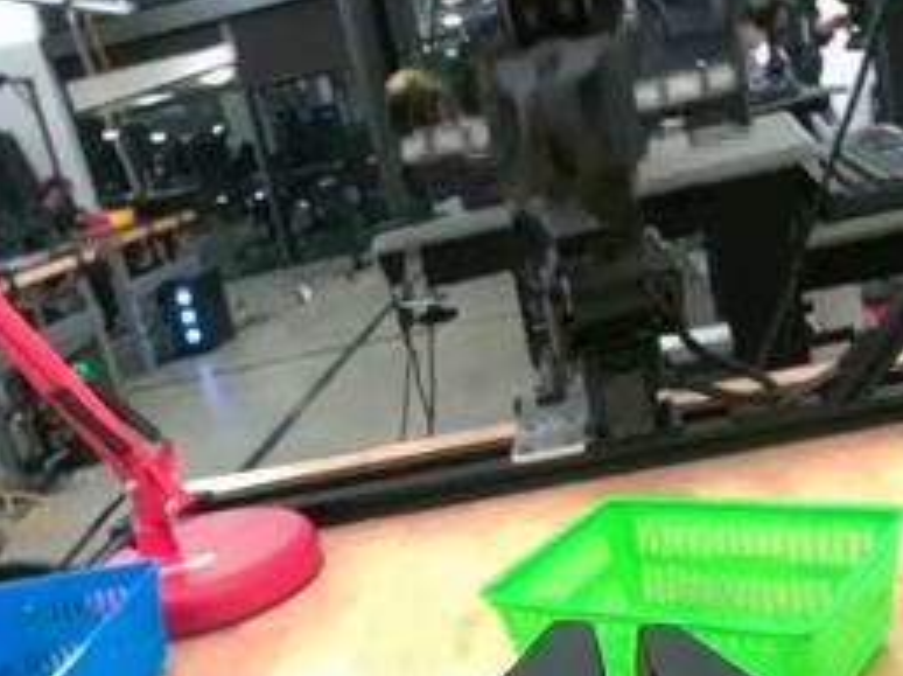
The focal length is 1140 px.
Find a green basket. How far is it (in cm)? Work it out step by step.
Position in the image: (764, 576)
Endpoints: (487, 599), (890, 613)
Span in pixels = √((890 − 487)² + (613 − 599)²) = 403 px
Actual span ≈ 16.4 cm
Depth = focal length × actual span ÷ span in pixels = 1140 × 16.4 ÷ 403 = 46.4 cm
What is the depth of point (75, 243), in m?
4.530
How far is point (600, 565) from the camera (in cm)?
54.4
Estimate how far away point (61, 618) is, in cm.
62.0
